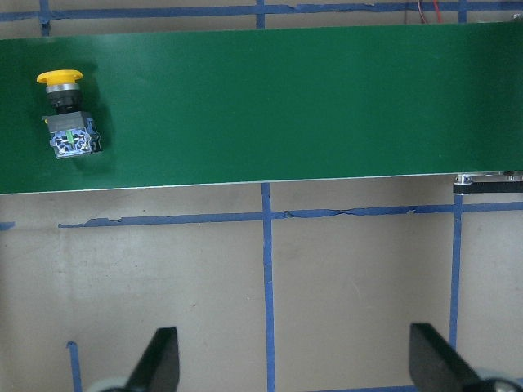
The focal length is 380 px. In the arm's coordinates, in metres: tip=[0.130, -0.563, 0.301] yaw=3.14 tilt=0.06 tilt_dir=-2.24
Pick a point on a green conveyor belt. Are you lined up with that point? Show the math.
Green conveyor belt: at (270, 105)
Going straight down, the gripper lands at: (264, 227)
Offset right in the picture ≈ 0.007 m
Offset up in the picture ≈ 0.135 m
Picture right, in the arm's axes = (cos(yaw), sin(yaw)) = (cos(3.14), sin(3.14)) = (-1.000, 0.002)
Picture up, in the arm's axes = (-sin(yaw), cos(yaw)) = (-0.002, -1.000)
Move = offset right * picture right + offset up * picture up = 0.007 * (-1.000, 0.002) + 0.135 * (-0.002, -1.000) = (-0.007, -0.135) m
Goal = tip + move = (0.130, -0.563) + (-0.007, -0.135) = (0.123, -0.698) m
Distance to move = sqrt((-0.007)^2 + (-0.135)^2) = 0.135 m
Lined up (within 0.02 m)? 0.135 >= 0.02, so no
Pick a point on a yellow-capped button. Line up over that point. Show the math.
Yellow-capped button: at (60, 77)
Going straight down, the gripper lands at: (264, 227)
Offset right in the picture ≈ -0.189 m
Offset up in the picture ≈ 0.163 m
Picture right, in the arm's axes = (cos(yaw), sin(yaw)) = (cos(3.14), sin(3.14)) = (-1.000, 0.002)
Picture up, in the arm's axes = (-sin(yaw), cos(yaw)) = (-0.002, -1.000)
Move = offset right * picture right + offset up * picture up = -0.189 * (-1.000, 0.002) + 0.163 * (-0.002, -1.000) = (0.189, -0.163) m
Goal = tip + move = (0.130, -0.563) + (0.189, -0.163) = (0.319, -0.726) m
Distance to move = sqrt(0.189^2 + (-0.163)^2) = 0.250 m
Lined up before moving (within 0.02 m)? 0.250 >= 0.02, so no
